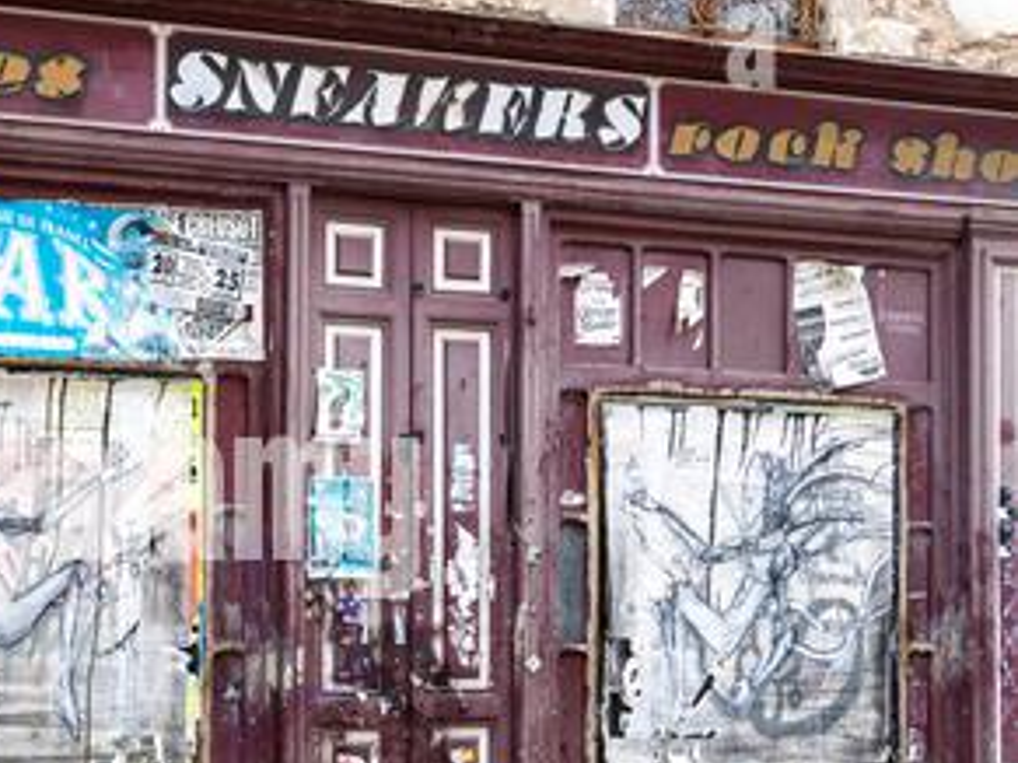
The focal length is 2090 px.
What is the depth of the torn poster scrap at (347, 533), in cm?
790.2
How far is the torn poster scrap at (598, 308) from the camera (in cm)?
831.2
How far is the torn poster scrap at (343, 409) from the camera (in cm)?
790.6
